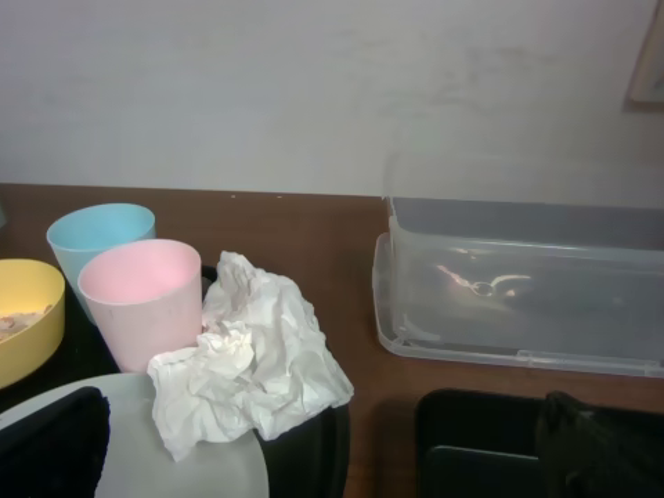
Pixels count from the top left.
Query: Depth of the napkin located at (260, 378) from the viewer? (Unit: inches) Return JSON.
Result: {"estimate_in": 10.4}
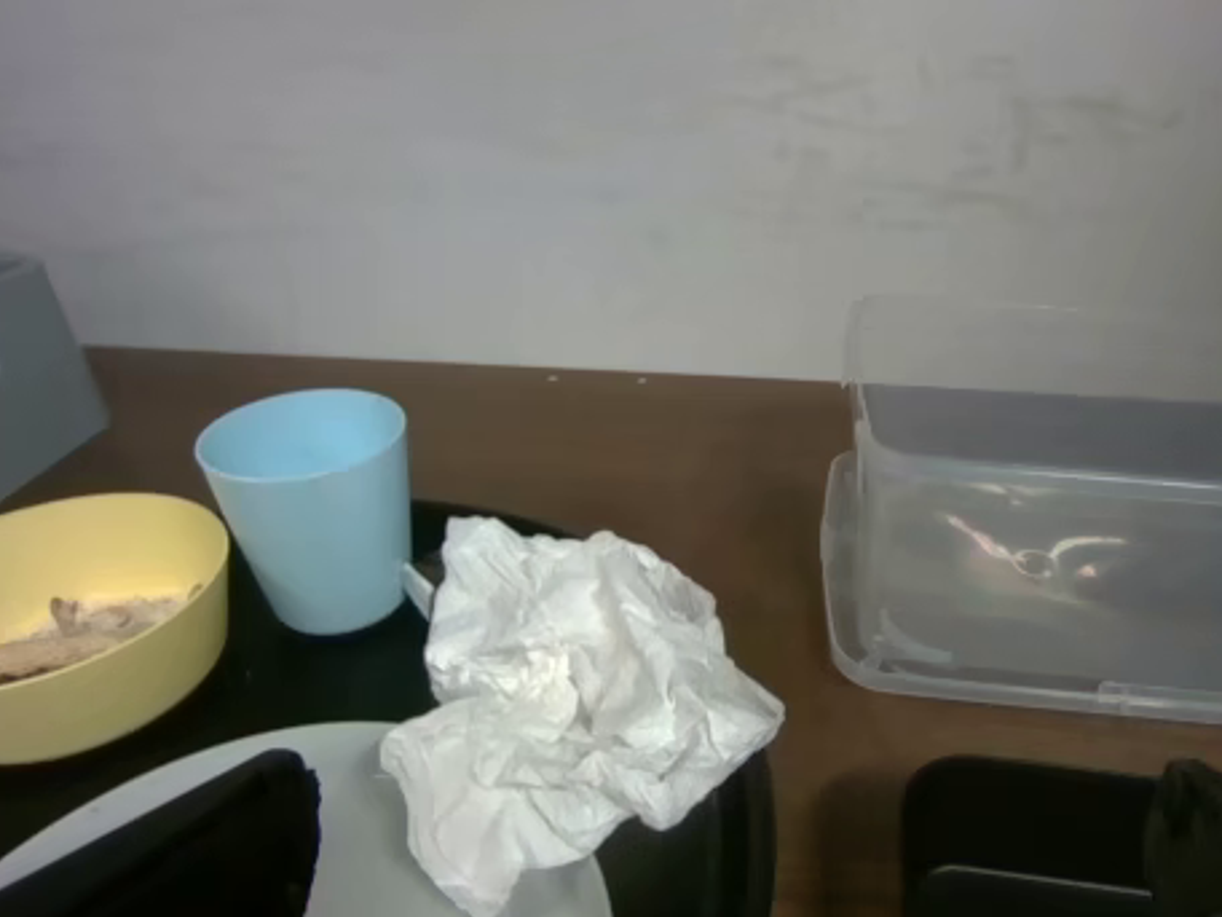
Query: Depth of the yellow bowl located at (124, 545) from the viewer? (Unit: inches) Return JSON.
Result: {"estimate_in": 14.3}
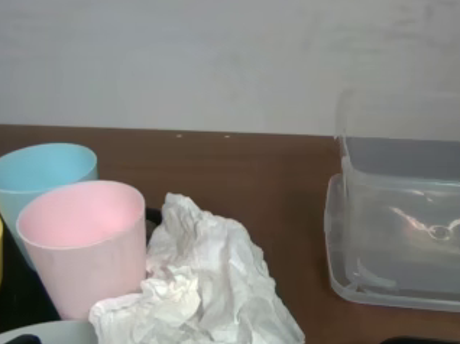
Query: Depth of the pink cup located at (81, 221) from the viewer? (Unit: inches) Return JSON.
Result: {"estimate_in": 12.9}
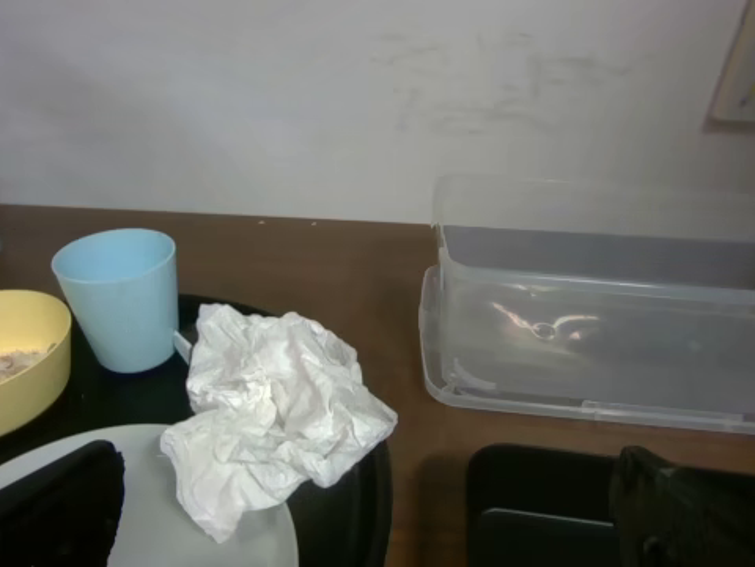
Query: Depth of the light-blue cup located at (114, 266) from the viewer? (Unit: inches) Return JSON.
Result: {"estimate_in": 14.7}
